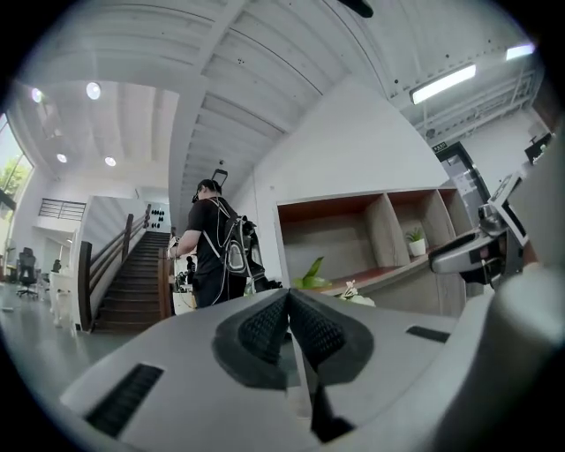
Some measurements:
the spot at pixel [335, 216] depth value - 17.0 in.
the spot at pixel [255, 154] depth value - 72.2 in.
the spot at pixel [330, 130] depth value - 41.2 in.
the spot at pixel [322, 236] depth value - 16.3 in.
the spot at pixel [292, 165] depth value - 54.7 in.
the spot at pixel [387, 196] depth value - 13.0 in.
